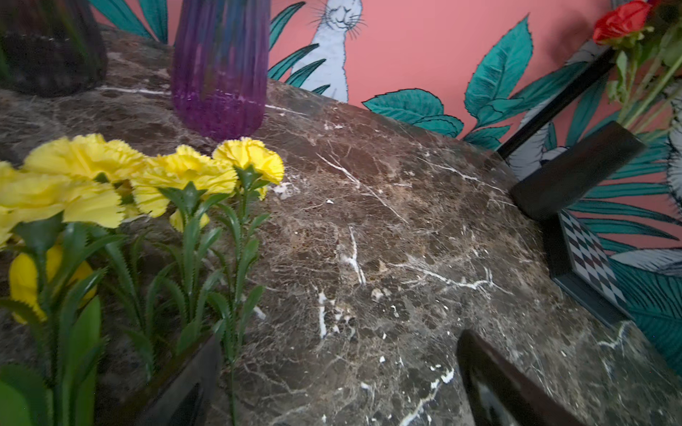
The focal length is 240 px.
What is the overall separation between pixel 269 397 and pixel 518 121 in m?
0.906

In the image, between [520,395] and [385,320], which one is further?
[385,320]

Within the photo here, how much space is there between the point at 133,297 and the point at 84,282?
0.119 ft

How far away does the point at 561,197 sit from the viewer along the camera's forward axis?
53.4 cm

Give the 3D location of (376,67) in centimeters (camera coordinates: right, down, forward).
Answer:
(7.4, -28.8, 50.4)

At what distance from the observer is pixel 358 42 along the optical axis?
45.7cm

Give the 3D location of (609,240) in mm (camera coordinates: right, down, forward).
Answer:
(656, 61, 610)

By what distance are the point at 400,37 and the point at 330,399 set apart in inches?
21.74

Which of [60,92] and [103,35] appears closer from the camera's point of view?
[60,92]

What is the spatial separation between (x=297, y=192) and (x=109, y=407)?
8.84 inches

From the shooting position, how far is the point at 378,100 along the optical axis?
0.566m

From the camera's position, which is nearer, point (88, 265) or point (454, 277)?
point (88, 265)

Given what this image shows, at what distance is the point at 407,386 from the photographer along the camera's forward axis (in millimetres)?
232

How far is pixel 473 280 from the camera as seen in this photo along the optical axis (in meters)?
0.362

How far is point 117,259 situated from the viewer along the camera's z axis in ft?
0.538

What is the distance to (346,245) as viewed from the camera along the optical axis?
0.293 meters

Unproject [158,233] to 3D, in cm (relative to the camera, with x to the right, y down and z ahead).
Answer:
(-15.7, 1.6, 20.6)

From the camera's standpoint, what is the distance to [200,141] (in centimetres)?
28.2

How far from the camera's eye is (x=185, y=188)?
0.195m

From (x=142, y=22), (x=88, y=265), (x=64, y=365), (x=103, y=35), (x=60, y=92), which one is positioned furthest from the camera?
(x=142, y=22)

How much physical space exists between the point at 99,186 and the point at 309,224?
18.1 cm

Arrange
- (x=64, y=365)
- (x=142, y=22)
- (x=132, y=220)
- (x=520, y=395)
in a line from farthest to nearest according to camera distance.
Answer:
1. (x=142, y=22)
2. (x=132, y=220)
3. (x=64, y=365)
4. (x=520, y=395)

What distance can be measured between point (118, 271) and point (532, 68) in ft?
2.809
